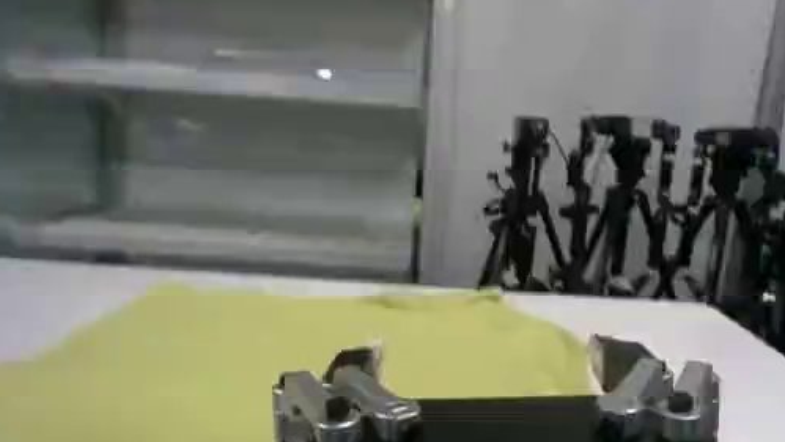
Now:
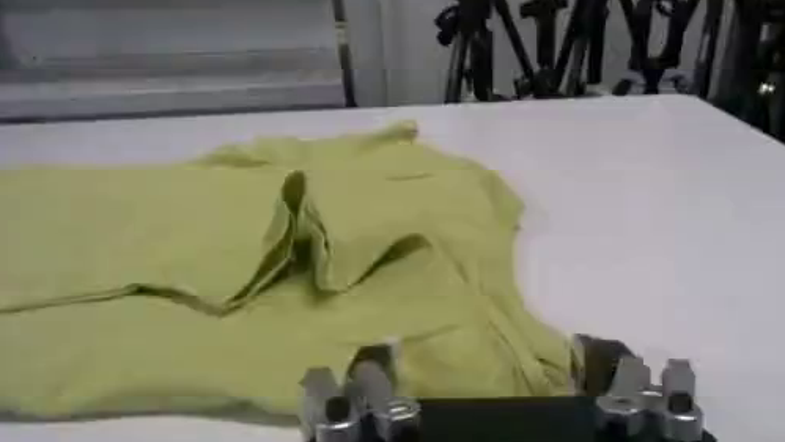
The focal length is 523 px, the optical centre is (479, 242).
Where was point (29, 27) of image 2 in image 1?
[144, 177]
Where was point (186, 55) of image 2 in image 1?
[266, 213]
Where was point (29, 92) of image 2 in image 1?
[139, 232]
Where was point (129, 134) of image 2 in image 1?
[260, 288]
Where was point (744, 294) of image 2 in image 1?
out of view
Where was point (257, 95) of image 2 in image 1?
[330, 256]
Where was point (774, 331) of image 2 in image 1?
out of view
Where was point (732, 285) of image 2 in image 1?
out of view
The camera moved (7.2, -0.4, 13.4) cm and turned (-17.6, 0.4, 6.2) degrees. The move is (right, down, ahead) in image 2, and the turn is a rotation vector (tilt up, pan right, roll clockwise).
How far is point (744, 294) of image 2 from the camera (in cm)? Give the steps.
Match in image 1: out of view, so can't triangulate
Estimated depth: about 27.8 cm
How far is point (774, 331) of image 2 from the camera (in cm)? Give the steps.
Match in image 1: out of view, so can't triangulate
Estimated depth: about 25.1 cm
